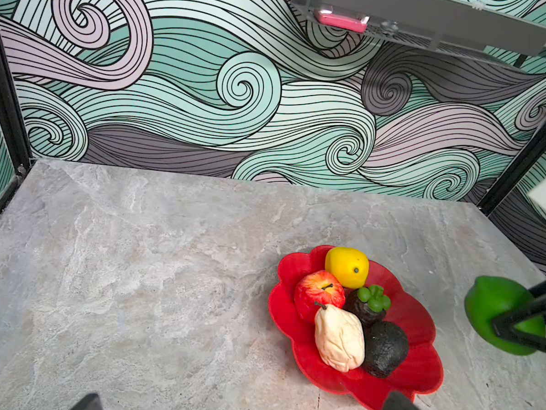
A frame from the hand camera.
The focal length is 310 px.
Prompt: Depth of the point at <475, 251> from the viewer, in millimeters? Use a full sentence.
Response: The z-distance from the camera to the point at <475, 251> is 760 millimeters.

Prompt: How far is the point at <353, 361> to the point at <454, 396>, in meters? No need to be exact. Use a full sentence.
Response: The direct distance between the point at <353, 361> and the point at <454, 396> works out to 0.18 meters.

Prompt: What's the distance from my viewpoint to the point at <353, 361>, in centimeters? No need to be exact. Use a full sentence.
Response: Looking through the camera, the point at <353, 361> is about 40 centimeters away.

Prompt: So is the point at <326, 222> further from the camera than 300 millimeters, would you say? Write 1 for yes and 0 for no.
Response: 1

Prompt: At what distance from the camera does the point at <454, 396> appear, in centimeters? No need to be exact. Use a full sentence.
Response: The estimated depth of the point at <454, 396> from the camera is 45 centimeters.

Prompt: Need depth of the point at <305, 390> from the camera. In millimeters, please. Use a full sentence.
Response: Looking through the camera, the point at <305, 390> is about 396 millimeters away.

